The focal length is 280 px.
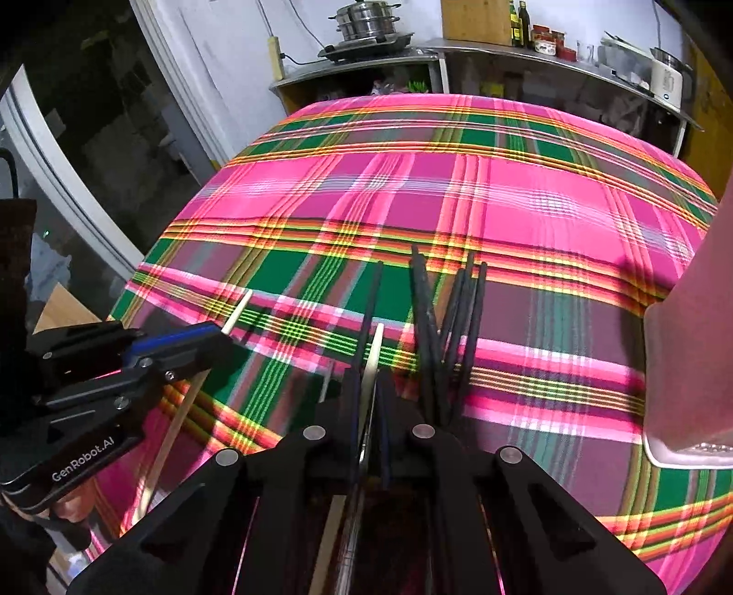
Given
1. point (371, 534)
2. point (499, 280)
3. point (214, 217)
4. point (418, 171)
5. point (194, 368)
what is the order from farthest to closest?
point (214, 217)
point (418, 171)
point (499, 280)
point (194, 368)
point (371, 534)

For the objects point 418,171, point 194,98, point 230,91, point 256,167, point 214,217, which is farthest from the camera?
point 230,91

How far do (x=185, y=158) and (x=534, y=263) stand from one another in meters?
2.24

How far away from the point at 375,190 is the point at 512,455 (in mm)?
200

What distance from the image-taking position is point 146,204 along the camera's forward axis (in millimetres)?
2226

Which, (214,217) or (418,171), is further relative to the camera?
(214,217)

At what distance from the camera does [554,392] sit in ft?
0.35

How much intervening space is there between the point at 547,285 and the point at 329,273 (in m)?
0.13

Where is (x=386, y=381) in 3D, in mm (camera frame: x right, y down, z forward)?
(8, 29, 108)

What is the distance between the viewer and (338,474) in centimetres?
6.8

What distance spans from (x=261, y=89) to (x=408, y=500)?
1.40 m

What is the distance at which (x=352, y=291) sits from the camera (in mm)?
164

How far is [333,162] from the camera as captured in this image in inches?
10.05

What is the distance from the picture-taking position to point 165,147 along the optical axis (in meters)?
1.70

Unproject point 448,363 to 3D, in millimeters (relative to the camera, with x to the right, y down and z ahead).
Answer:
(39, 26, 127)

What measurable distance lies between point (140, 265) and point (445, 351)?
0.34 m

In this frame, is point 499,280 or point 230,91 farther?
point 230,91

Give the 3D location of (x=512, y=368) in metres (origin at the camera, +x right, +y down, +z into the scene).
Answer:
(0.070, 0.029, 0.118)

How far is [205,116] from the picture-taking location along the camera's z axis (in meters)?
0.81

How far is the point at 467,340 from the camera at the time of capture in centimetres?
13.1

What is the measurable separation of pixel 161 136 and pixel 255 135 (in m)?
2.03

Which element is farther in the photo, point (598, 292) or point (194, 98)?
point (194, 98)

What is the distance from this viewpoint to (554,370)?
0.365ft
